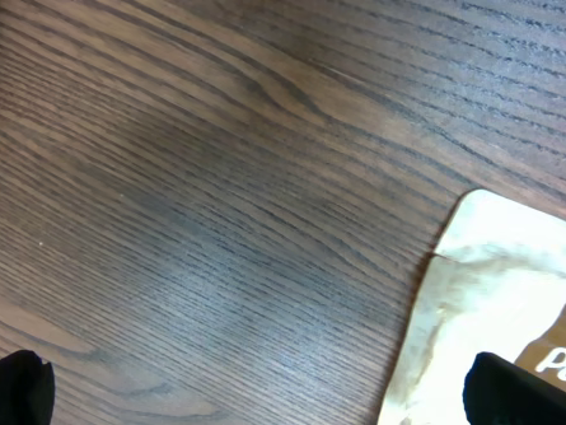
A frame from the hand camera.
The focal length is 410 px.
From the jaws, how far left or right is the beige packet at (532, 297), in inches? From here, 4.1 in to the right.
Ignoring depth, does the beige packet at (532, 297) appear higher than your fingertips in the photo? Yes.
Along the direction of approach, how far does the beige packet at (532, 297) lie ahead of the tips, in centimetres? Approximately 5.3 cm.
